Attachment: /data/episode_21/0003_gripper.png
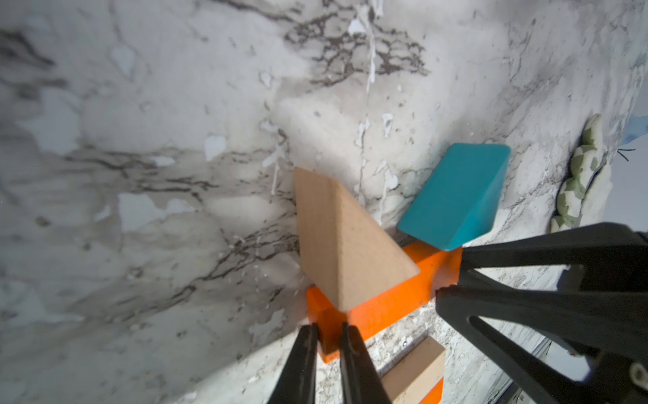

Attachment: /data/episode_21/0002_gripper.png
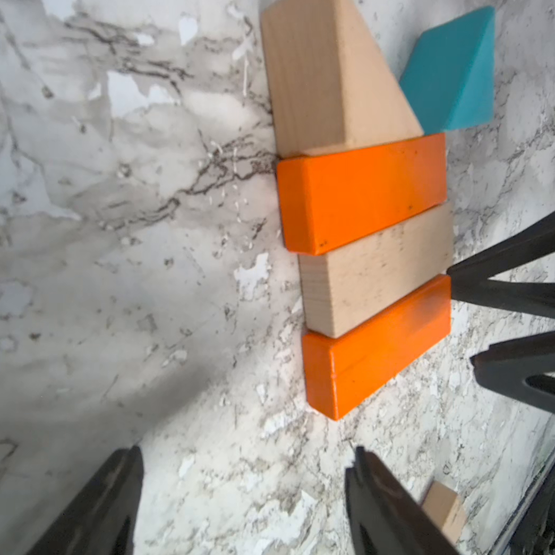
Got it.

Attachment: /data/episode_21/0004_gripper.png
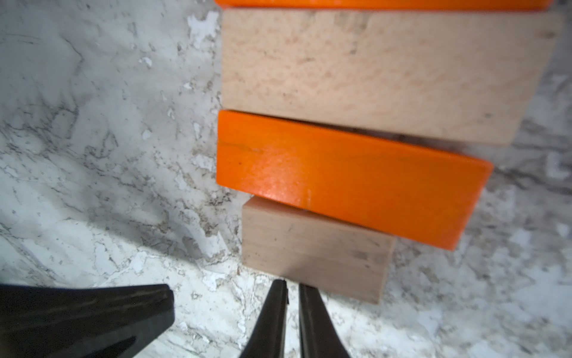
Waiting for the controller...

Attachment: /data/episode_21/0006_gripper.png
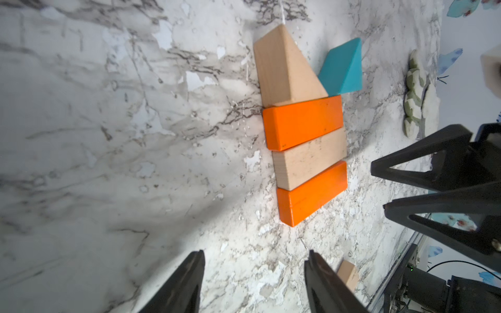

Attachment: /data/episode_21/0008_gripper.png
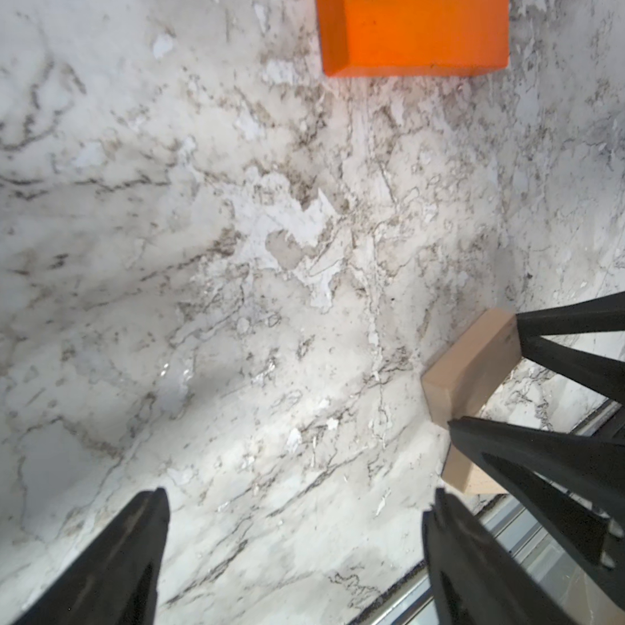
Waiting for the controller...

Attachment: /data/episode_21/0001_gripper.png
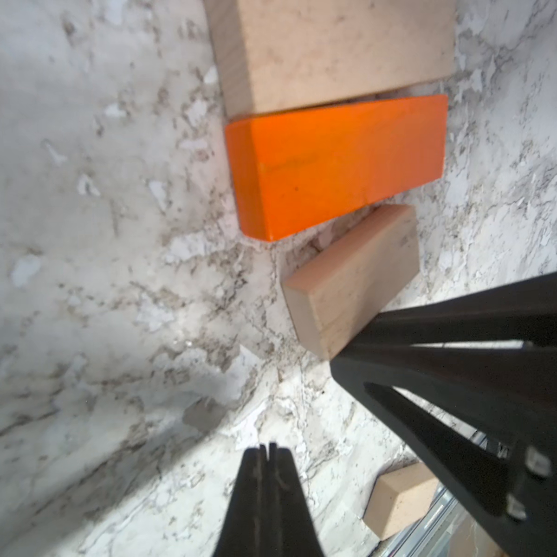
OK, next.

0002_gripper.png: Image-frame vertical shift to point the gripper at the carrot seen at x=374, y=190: Up.
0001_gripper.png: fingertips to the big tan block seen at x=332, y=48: 11.0 centimeters.
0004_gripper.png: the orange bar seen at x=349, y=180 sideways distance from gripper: 2.0 centimeters to the right.
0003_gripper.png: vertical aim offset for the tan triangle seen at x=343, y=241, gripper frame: 5.0 centimeters up.
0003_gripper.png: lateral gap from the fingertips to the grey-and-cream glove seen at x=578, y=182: 30.4 centimeters to the right.
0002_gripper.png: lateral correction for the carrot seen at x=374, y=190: Right.
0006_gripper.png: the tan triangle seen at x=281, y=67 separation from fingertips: 10.4 centimeters.
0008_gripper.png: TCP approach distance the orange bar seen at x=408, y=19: 8.9 centimeters.
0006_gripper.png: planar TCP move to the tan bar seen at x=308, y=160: 4.6 centimeters to the right / 2.2 centimeters up.
